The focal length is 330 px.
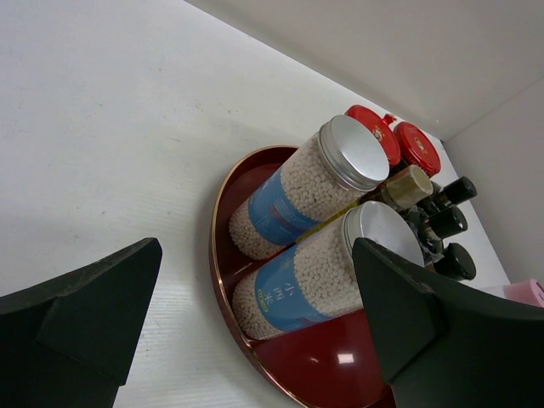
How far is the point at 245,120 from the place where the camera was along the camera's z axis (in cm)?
42.5

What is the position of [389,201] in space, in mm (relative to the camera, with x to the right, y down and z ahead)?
(101, -6, 269)

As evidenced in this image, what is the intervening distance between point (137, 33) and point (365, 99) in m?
0.474

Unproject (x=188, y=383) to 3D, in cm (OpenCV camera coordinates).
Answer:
(-5.7, 12.7, 24.0)

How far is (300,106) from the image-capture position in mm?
520

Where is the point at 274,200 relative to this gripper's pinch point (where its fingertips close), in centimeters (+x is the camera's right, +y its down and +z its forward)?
(1.2, -2.3, 11.2)

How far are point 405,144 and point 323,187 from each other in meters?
0.142

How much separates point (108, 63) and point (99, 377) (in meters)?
0.335

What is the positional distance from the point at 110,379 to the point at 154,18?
0.444m

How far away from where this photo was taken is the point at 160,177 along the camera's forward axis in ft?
1.019

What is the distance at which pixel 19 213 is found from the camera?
0.757 feet

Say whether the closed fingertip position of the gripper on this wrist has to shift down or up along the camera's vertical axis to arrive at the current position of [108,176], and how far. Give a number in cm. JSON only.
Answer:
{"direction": "up", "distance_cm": 4.4}

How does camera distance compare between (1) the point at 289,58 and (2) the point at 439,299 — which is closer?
(2) the point at 439,299

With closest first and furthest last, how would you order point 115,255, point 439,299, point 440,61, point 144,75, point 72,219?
point 439,299 → point 115,255 → point 72,219 → point 144,75 → point 440,61

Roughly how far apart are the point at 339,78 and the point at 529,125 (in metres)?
0.458

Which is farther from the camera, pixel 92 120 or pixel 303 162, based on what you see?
pixel 92 120

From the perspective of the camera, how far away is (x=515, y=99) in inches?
30.52

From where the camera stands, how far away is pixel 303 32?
1.925 feet

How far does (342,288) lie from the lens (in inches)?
7.79

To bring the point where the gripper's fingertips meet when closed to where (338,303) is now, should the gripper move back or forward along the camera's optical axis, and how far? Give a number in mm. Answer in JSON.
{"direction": "forward", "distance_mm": 57}

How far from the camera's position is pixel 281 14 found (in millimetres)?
555

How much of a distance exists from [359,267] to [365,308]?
18 millimetres

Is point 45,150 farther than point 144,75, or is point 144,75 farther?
point 144,75

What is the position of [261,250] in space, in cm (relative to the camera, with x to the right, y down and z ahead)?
(-0.4, 3.8, 30.5)

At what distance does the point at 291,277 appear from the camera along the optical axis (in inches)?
8.82

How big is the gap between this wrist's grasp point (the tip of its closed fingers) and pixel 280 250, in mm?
172

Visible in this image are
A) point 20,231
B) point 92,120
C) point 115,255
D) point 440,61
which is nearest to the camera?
point 115,255
